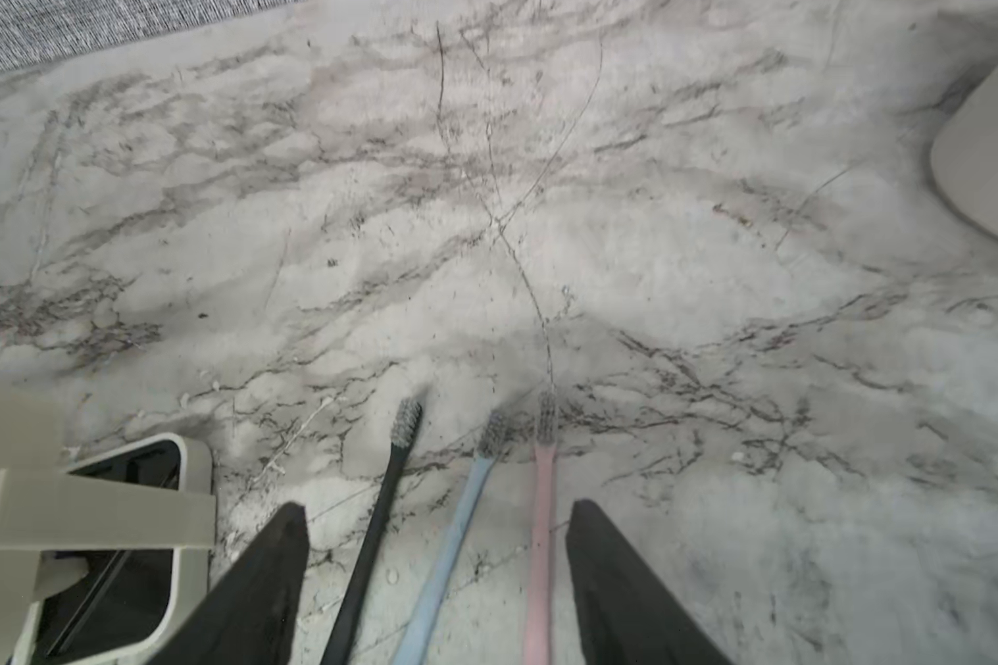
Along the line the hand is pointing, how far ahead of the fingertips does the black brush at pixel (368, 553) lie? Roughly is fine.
About 56 mm along the axis.
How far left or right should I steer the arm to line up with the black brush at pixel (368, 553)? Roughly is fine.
30 mm to the left, more or less.
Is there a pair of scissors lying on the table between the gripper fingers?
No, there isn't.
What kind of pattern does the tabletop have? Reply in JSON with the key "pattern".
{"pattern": "marble veining"}
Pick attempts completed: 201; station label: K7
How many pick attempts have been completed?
201 pick attempts have been completed.
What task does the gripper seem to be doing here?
Picking up or sorting toothbrushes
